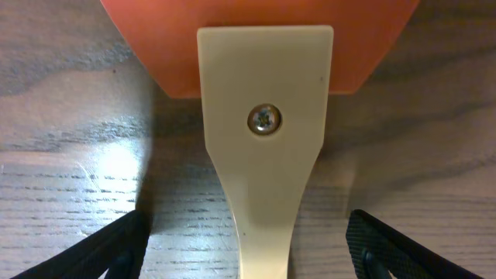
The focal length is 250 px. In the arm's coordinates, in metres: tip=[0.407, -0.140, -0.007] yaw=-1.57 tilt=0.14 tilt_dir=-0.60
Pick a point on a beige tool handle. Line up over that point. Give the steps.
Beige tool handle: pixel (266, 63)
Spot straight below the gripper: (245, 230)
Gap right in the image ≈ 0.004 m
Gap up in the image ≈ 0.061 m
Image right, in the arm's axes = (cos(yaw), sin(yaw)) = (cos(-1.57), sin(-1.57)) = (0.001, -1.000)
Image up, in the arm's axes = (-sin(yaw), cos(yaw)) = (1.000, 0.001)
Move = gap right × image right + gap up × image up = 0.004 × (0.001, -1.000) + 0.061 × (1.000, 0.001) = (0.061, -0.004) m
New position = tip + move = (0.407, -0.140) + (0.061, -0.004) = (0.468, -0.144) m
Length of the move = √(0.061² + (-0.004)²) = 0.061 m
Lined up to begin with (within 0.02 m)? 0.061 ≥ 0.02, so no
